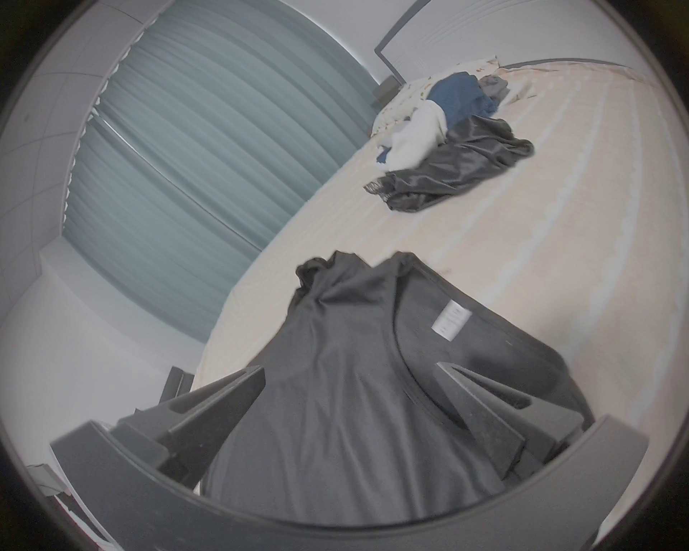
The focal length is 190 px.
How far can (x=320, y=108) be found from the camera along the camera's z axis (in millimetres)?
1128

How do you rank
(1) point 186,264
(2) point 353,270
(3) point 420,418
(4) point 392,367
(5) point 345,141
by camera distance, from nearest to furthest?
(3) point 420,418 < (4) point 392,367 < (2) point 353,270 < (5) point 345,141 < (1) point 186,264

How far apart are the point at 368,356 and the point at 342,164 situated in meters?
1.561

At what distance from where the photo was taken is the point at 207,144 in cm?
104.8

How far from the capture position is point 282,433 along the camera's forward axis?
18.4cm

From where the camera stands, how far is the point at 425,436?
0.102 meters

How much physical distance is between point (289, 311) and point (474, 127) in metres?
0.433

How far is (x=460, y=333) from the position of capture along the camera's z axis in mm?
134

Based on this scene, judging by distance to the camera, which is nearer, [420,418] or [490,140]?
[420,418]

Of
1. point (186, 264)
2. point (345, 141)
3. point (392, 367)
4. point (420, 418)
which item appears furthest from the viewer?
point (186, 264)

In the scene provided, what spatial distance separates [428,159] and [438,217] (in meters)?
0.113

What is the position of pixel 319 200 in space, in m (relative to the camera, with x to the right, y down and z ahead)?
(-0.119, -0.366, 0.873)

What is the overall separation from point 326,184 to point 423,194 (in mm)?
900

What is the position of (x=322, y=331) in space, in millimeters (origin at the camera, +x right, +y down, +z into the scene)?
(-29, 77, 249)

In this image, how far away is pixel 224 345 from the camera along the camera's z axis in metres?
0.625

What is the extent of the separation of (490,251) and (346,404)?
8.01 inches

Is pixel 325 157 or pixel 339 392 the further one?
pixel 325 157

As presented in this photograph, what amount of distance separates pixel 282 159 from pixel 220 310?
67.62 inches

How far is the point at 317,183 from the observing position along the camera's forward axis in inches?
55.95

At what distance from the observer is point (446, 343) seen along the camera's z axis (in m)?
0.137

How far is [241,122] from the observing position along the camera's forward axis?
1.042m

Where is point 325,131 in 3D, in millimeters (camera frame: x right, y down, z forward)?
(-142, -1123, 1227)

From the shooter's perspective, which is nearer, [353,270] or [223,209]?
[353,270]
